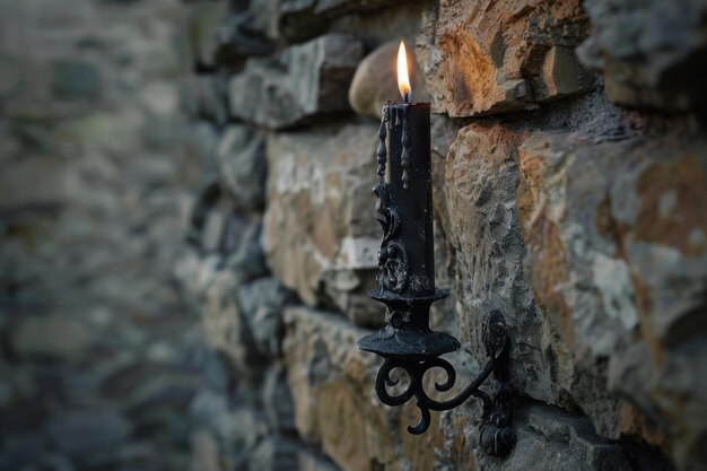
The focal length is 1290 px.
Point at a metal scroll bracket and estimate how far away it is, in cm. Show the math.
Pixel: (426, 357)
Opposite edges: (371, 295), (514, 434)
Size in the image = sqrt((514 - 371)**2 + (434 - 295)**2) = 199 px
Real size ~ 16.3 cm
Depth = focal length * real size / size in the image = 1290 * 16.3 / 199 = 105.7 cm
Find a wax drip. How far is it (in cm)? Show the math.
Pixel: (406, 150)
Opposite edges: (404, 106), (406, 189)
Size in the image = sqrt((406 - 404)**2 + (189 - 106)**2) = 83 px
Real size ~ 6.6 cm
Depth = focal length * real size / size in the image = 1290 * 6.6 / 83 = 102.6 cm
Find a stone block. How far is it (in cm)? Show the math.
Pixel: (323, 215)
Opposite edges: (319, 129), (330, 305)
Size in the image = sqrt((330 - 319)**2 + (305 - 129)**2) = 176 px
Real size ~ 19.9 cm
Depth = focal length * real size / size in the image = 1290 * 19.9 / 176 = 145.9 cm
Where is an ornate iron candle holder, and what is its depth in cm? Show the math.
Pixel: (419, 285)
Opposite edges: (402, 48), (487, 451)
Size in the image = sqrt((487 - 402)**2 + (451 - 48)**2) = 412 px
Real size ~ 33.2 cm
Depth = focal length * real size / size in the image = 1290 * 33.2 / 412 = 104.0 cm
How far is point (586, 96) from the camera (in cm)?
100.3
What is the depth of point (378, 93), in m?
1.303
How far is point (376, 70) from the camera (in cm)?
131.0
